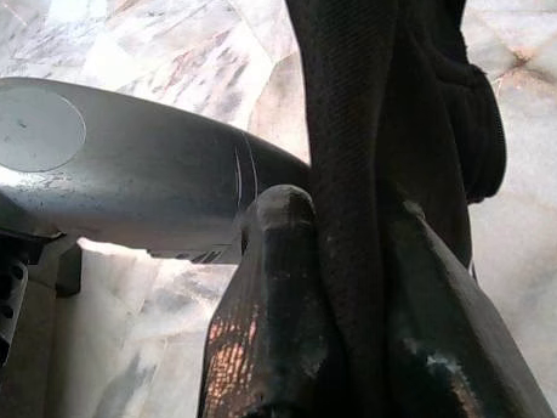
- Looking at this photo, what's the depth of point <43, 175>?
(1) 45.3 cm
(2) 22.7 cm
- (2) 22.7 cm
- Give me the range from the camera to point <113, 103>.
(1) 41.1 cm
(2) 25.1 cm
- (2) 25.1 cm
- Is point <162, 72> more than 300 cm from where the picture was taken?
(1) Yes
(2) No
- (2) No
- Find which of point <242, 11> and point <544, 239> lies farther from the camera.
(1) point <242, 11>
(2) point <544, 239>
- (1) point <242, 11>
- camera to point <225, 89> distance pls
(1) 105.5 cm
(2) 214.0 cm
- (1) 105.5 cm
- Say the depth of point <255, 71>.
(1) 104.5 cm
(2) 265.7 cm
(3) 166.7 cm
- (1) 104.5 cm
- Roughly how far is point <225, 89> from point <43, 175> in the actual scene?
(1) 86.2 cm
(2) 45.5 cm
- (1) 86.2 cm
